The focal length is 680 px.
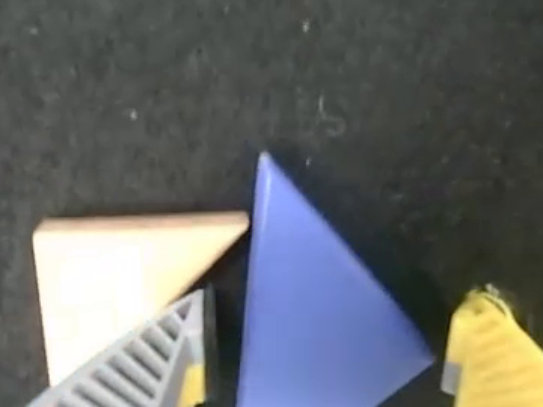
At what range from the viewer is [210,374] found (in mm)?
115

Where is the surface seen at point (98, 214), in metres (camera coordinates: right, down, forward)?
(-0.029, 0.002, 0.114)

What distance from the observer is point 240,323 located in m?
0.120

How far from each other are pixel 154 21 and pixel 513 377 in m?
0.077

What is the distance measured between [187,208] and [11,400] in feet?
0.153

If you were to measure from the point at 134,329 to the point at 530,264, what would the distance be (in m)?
0.069

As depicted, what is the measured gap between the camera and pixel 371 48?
0.112m

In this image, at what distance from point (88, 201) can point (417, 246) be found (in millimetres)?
57

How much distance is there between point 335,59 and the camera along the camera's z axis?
0.367ft

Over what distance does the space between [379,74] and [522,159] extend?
2.8 centimetres

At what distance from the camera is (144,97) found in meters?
0.110

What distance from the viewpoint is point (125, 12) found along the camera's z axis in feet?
0.353

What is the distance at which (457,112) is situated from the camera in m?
0.115

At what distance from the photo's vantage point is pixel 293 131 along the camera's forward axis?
0.374ft

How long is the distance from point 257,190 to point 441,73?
0.117 feet

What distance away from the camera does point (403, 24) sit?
111 mm

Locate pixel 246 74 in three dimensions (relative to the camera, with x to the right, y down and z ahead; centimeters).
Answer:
(-0.4, -2.1, 11.1)

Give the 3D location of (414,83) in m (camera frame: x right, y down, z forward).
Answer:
(0.023, -0.020, 0.114)
